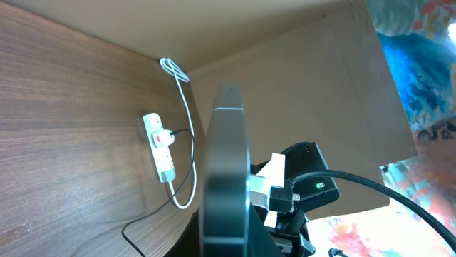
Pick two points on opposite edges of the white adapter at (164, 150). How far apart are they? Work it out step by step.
Actual size ≈ 20.2 cm
Endpoints: (154, 113), (172, 179)
Size in pixels = sqrt((172 - 154)^2 + (179 - 113)^2) = 68 px
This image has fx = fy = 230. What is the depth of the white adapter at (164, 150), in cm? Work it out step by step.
Distance = focal length * actual size / size in pixels = 230 * 20.2 / 68 = 68.3 cm
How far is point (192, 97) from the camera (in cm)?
104.9
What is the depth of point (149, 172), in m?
0.623
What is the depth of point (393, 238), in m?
2.082
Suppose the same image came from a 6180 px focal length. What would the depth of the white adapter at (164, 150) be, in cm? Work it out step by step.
Distance = focal length * actual size / size in pixels = 6180 * 20.2 / 68 = 1835.8 cm
